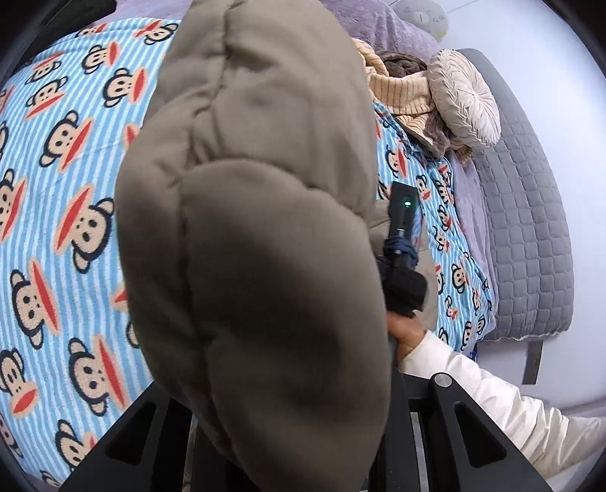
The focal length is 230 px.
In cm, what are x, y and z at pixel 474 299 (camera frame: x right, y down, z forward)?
(47.5, 11.7, 52.4)

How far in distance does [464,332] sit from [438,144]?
20.74 inches

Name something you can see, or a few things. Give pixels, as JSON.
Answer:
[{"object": "bed", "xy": [57, 197]}]

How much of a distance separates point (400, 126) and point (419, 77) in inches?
8.31

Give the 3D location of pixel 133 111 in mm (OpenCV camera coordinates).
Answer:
(-222, -189, 193)

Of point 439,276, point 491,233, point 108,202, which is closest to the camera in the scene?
point 108,202

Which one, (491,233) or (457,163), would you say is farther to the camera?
(491,233)

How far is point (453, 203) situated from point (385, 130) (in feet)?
1.04

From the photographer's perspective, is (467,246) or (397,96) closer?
(397,96)

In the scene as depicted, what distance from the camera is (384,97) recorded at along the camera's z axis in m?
0.52

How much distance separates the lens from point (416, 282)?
183mm

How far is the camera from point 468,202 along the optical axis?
0.62 metres

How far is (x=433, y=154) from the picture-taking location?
0.53 metres

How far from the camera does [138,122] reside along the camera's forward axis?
0.654 ft

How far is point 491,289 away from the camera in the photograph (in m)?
0.58

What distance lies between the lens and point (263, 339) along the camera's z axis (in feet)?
0.14

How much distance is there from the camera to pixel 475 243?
61.7cm

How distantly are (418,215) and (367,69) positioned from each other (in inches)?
20.67
